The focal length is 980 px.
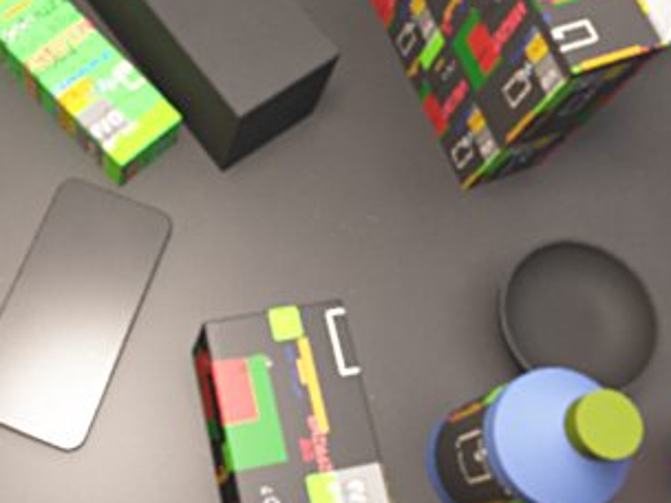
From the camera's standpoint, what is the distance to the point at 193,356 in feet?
1.847

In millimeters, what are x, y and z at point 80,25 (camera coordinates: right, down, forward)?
(-155, -138, 579)

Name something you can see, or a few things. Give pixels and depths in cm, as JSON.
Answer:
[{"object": "bowl", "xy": [579, 314], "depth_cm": 62.9}, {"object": "box", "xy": [47, 47], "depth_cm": 56.9}, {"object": "phone", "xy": [67, 316], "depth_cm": 54.9}, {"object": "bottle", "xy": [533, 448], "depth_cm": 47.1}]

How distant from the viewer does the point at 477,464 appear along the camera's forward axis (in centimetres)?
50.7

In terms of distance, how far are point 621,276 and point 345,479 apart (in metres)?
0.235

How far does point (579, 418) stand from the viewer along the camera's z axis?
44.8cm

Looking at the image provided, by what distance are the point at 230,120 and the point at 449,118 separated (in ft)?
0.504

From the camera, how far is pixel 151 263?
571 mm

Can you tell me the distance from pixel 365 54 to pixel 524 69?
151 millimetres

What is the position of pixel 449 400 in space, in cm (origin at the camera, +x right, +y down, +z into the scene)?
(6.6, 8.8, 59.5)

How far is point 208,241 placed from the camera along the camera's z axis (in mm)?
592

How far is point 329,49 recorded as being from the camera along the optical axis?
22.17 inches

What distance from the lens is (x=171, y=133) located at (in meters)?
0.584

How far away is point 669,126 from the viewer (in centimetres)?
69.5
